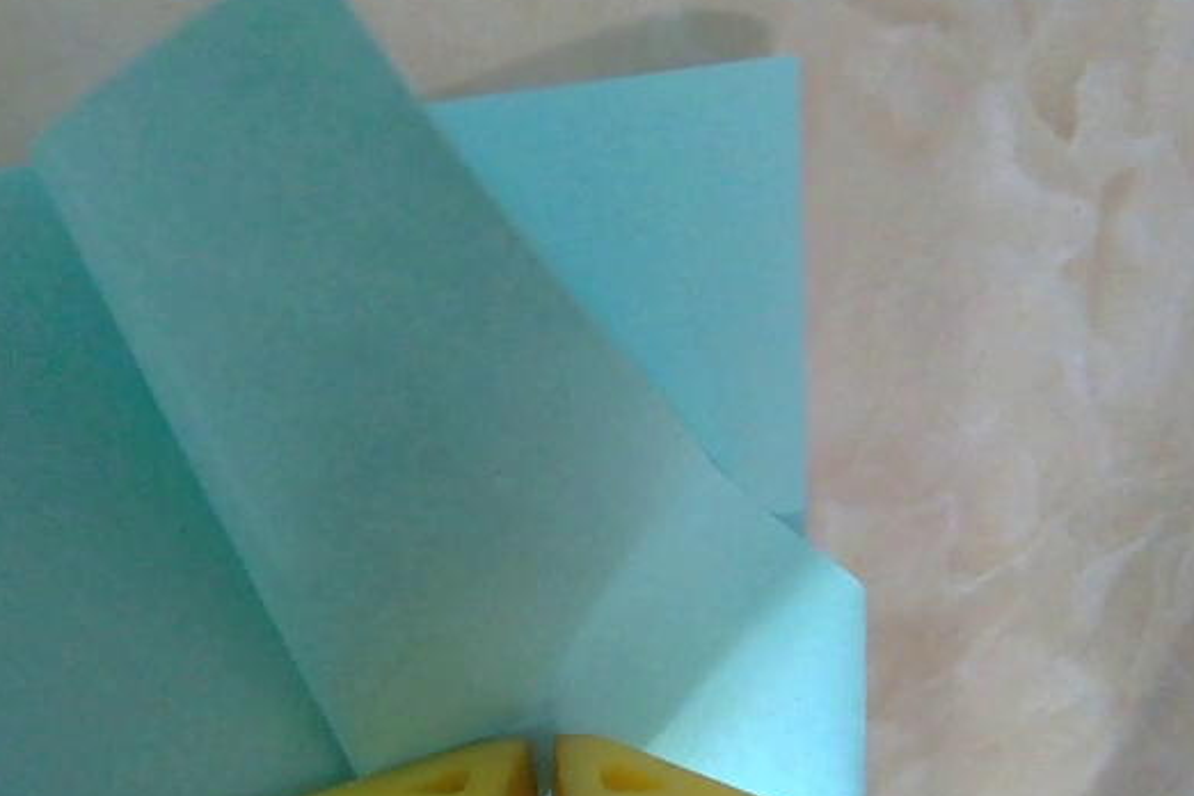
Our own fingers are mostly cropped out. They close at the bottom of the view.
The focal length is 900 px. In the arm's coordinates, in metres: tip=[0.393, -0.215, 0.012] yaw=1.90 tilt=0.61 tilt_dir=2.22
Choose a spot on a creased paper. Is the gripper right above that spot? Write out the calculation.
Creased paper: pixel (266, 467)
Going straight down, the gripper lands at: (529, 776)
Gap right in the image ≈ -0.026 m
Gap up in the image ≈ 0.039 m
Image right, in the arm's axes = (cos(yaw), sin(yaw)) = (cos(1.90), sin(1.90)) = (-0.323, 0.946)
Image up, in the arm's axes = (-sin(yaw), cos(yaw)) = (-0.946, -0.323)
Move = gap right × image right + gap up × image up = -0.026 × (-0.323, 0.946) + 0.039 × (-0.946, -0.323) = (-0.028, -0.037) m
Target = tip + move = (0.393, -0.215) + (-0.028, -0.037) = (0.365, -0.252) m
Length of the move = √((-0.028)² + (-0.037)²) = 0.046 m
Lined up (within 0.02 m)? 0.046 ≥ 0.02, so no
